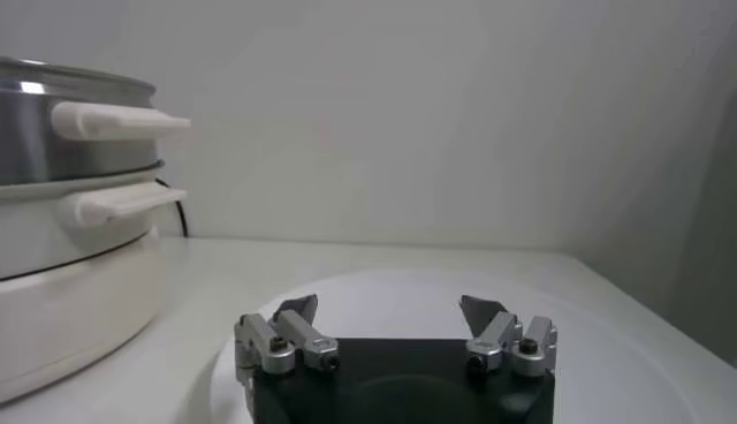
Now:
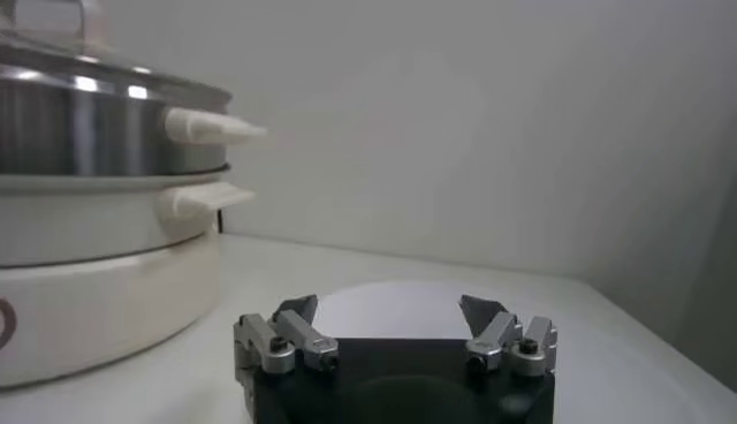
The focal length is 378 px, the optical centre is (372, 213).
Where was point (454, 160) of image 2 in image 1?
[423, 138]
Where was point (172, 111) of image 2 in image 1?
[59, 105]
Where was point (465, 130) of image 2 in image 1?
[432, 105]
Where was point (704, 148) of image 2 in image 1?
[687, 102]
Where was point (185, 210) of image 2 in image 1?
[92, 217]
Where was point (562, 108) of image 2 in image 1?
[533, 73]
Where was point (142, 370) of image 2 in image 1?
[62, 399]
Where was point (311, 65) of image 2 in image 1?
[262, 48]
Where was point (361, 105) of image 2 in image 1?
[318, 87]
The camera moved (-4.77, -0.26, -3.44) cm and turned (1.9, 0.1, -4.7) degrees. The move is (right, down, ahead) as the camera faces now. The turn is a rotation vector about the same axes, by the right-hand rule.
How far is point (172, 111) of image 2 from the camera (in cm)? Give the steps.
Match in image 1: (59, 105)
Lens distortion: small
With the camera's turn undone = (59, 105) rotated by (-1.9, -0.1, 4.7) degrees = (70, 93)
Parallax in x = 70 - 172 = -102 px
Pixels from centre = 70 - 372 = -302 px
Depth = (focal length * move right - pixels from centre * move ahead) / parallax = (378 * (-4.77) - (-302) * (-3.44)) / (-102) = (-1803.06 - 1038.88) / (-102) = -2841.94 / (-102) = 27.9 cm
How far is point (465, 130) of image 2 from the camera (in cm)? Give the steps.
Match in image 1: (432, 105)
Lens distortion: small
With the camera's turn undone = (432, 105) rotated by (-1.9, -0.1, 4.7) degrees = (439, 124)
Parallax in x = 439 - 465 = -26 px
Pixels from centre = 439 - 372 = 67 px
Depth = (focal length * move right - pixels from centre * move ahead) / parallax = (378 * (-4.77) - 67 * (-3.44)) / (-26) = (-1803.06 - (-230.48)) / (-26) = -1572.58 / (-26) = 60.5 cm
